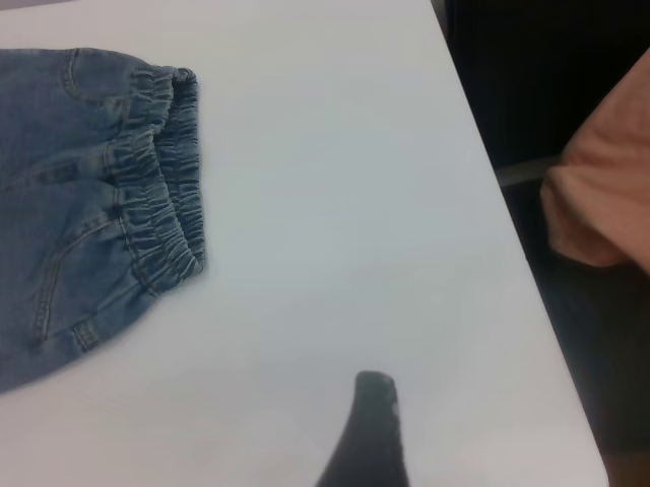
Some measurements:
camera depth of the waistband: 54.3 cm.
the waistband real width: 7.1 cm.
